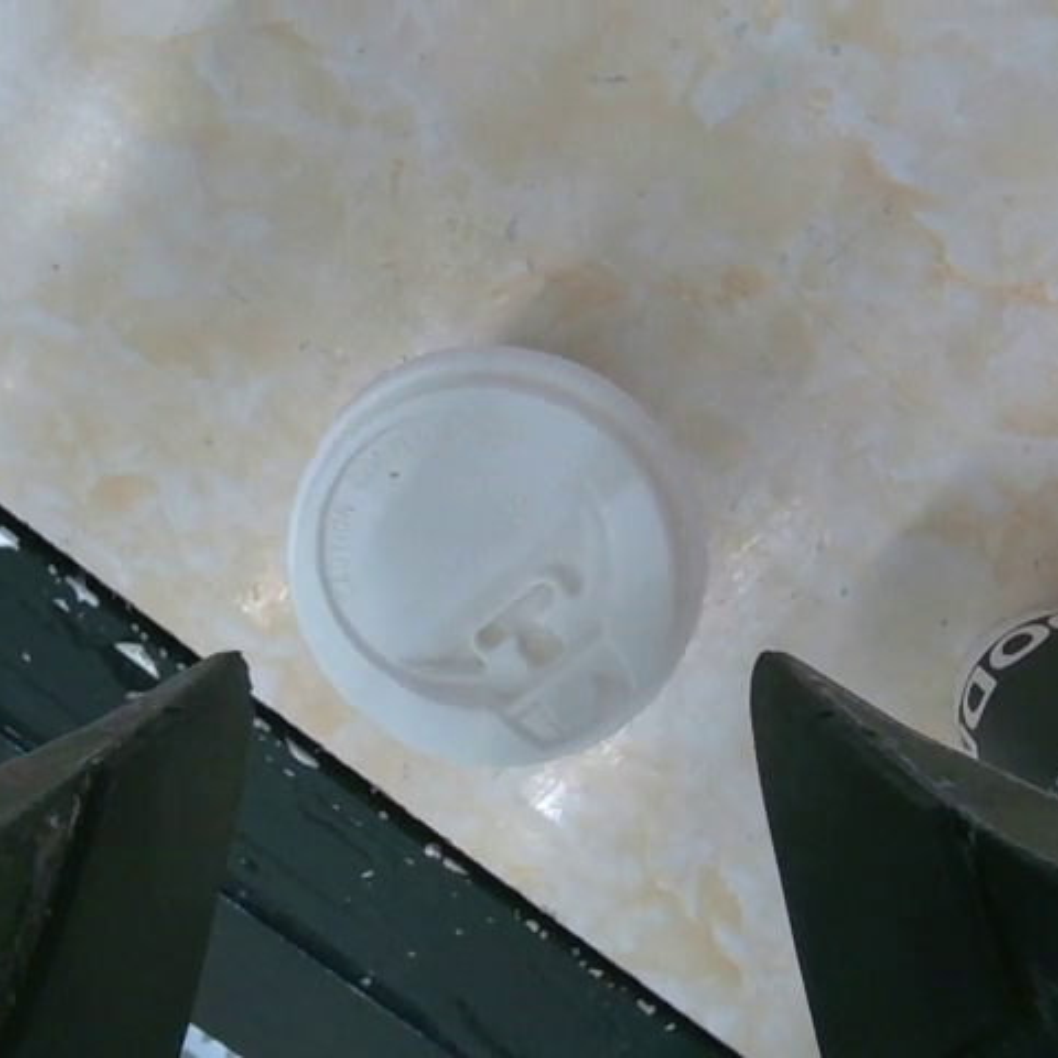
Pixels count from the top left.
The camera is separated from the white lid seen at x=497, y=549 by 192 mm.
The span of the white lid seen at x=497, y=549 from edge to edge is 84 mm.
